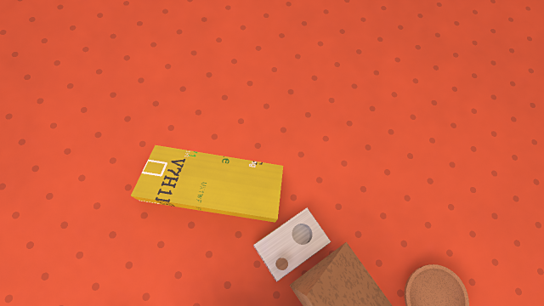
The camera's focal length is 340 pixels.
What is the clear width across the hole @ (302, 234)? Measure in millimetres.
19 millimetres.

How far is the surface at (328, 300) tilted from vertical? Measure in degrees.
35°.

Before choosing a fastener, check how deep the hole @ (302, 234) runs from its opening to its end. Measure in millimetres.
13 millimetres.

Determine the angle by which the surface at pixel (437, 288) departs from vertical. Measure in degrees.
90°.

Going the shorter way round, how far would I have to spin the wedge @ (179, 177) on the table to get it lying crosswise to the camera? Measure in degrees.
8°.

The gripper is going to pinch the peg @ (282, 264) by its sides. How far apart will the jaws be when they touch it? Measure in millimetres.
10 millimetres.

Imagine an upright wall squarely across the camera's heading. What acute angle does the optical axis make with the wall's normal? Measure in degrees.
72°.

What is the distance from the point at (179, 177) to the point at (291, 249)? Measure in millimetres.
126 millimetres.

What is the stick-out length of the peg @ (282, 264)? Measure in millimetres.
10 millimetres.

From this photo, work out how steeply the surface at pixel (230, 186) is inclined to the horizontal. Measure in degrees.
26°.

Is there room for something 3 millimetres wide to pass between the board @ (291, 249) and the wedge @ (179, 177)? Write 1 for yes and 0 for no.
1

